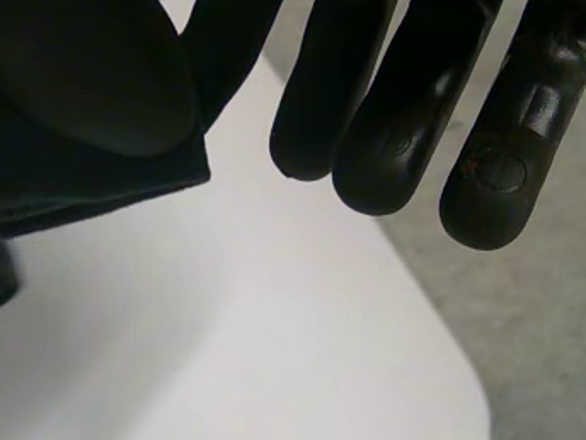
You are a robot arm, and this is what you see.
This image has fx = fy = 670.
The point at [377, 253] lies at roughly 59.4 centimeters from the camera.
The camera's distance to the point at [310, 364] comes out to 43.5 centimeters.
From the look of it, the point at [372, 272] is 56.9 centimeters from the camera.
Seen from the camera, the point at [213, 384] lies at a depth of 35.5 centimeters.
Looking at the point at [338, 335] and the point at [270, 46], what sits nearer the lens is the point at [338, 335].
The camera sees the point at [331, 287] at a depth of 50.3 centimeters.
